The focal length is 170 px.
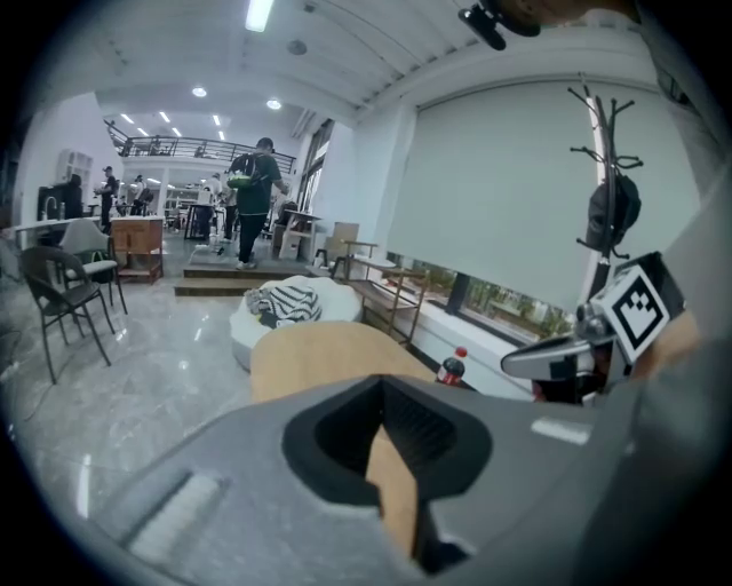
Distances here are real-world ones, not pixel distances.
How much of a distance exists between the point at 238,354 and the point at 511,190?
1.922 meters

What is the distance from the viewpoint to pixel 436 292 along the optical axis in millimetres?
1881

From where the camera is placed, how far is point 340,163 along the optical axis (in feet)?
7.753

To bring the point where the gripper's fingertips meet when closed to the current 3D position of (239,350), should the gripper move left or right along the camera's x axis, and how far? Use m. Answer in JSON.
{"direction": "left", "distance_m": 0.689}

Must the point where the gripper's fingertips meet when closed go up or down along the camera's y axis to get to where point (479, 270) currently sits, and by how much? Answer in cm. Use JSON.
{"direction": "up", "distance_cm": 17.3}

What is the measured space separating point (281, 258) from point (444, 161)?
246.7cm

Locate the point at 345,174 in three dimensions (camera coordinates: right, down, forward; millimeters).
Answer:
(-373, -1616, 2194)

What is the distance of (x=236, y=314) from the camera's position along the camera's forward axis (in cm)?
94.0

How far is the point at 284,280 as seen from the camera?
1.274m

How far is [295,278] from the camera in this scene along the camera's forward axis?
1332mm

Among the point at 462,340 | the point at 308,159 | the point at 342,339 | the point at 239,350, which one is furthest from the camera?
the point at 308,159

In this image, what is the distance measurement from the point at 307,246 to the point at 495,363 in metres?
2.700

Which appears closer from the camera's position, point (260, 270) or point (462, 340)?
point (462, 340)

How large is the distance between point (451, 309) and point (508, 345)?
50.2cm

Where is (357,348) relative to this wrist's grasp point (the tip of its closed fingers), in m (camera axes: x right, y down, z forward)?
(-0.058, 0.152, 0.454)

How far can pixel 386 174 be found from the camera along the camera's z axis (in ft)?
5.136

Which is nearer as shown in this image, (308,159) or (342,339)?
(342,339)

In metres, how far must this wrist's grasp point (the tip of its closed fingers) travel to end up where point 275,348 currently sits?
0.470

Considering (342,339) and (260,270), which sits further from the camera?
(260,270)

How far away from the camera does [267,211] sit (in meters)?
1.717

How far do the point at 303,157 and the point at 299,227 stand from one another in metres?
3.700

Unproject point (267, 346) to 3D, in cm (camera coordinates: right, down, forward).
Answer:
(-31.1, 17.3, 45.1)

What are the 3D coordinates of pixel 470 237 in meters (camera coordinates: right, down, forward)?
(0.719, -0.368, 1.139)

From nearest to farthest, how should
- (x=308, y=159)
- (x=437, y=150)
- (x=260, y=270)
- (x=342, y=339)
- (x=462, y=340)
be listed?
1. (x=342, y=339)
2. (x=462, y=340)
3. (x=437, y=150)
4. (x=260, y=270)
5. (x=308, y=159)

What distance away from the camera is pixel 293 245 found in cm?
247.0

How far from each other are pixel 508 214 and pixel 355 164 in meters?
1.961

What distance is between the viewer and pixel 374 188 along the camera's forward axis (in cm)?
170.4
